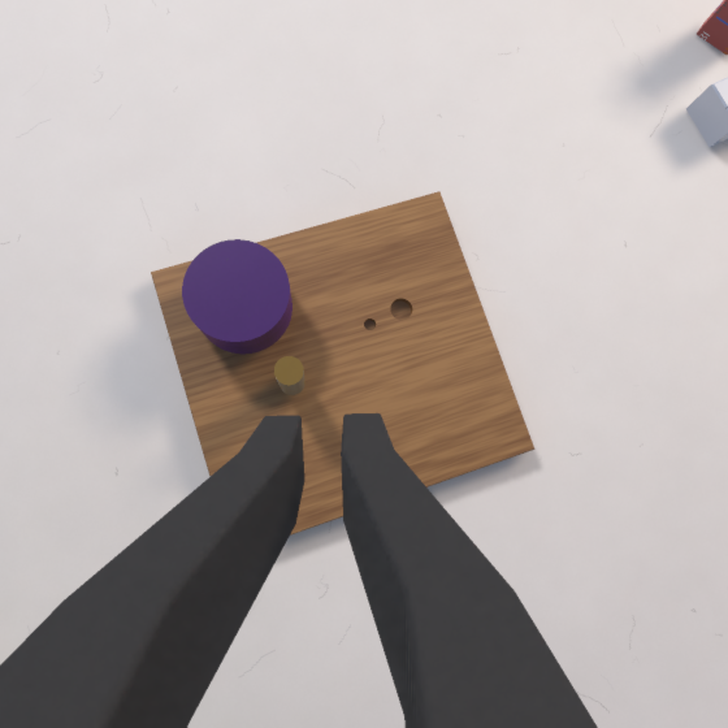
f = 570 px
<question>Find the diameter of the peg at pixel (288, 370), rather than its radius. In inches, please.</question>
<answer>About 0.4 inches</answer>
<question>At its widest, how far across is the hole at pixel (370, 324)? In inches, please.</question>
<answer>About 0.2 inches</answer>
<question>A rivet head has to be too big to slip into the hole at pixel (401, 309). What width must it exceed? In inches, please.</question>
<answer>About 0.4 inches</answer>
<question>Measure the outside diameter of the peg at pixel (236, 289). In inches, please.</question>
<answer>About 1.6 inches</answer>
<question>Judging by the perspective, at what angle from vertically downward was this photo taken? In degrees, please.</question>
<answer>About 11°</answer>
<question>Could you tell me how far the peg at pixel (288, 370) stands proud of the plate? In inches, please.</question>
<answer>About 1.3 inches</answer>
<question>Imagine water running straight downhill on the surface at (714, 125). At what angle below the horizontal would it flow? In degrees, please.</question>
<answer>About 90°</answer>
